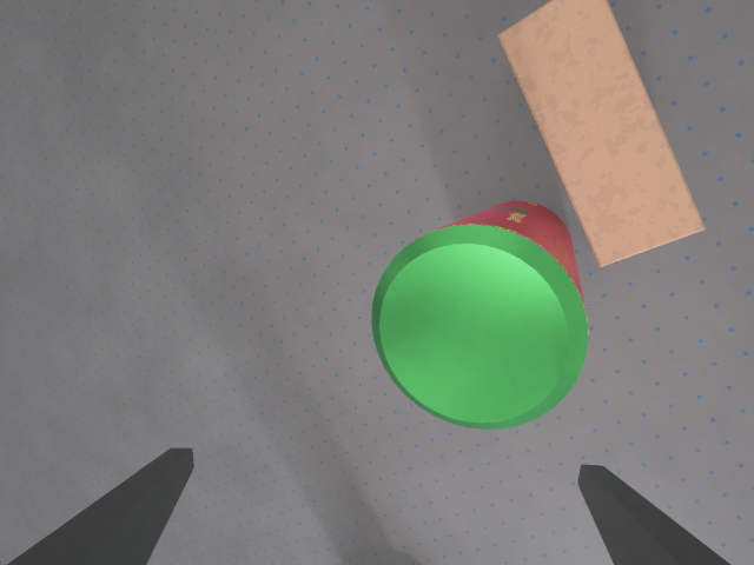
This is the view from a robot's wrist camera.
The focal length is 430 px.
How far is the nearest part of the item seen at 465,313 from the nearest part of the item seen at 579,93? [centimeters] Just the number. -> 0.6
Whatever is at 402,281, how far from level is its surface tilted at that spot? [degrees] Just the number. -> 1
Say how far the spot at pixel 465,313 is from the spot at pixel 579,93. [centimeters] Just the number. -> 10.1
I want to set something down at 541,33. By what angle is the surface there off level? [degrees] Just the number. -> 0
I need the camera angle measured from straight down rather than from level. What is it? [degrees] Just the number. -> 26
